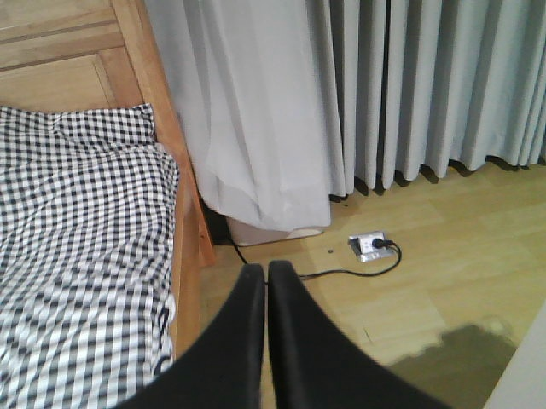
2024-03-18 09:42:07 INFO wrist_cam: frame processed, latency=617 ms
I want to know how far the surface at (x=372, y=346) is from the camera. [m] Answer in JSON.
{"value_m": 1.1}

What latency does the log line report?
617 ms

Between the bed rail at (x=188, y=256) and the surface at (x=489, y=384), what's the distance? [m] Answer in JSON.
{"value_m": 0.8}

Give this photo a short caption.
Bedside floor with curtains and a cable

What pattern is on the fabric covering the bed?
It has a small dark and white checked pattern.

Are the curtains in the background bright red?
No, the curtains are a pale grey or white.

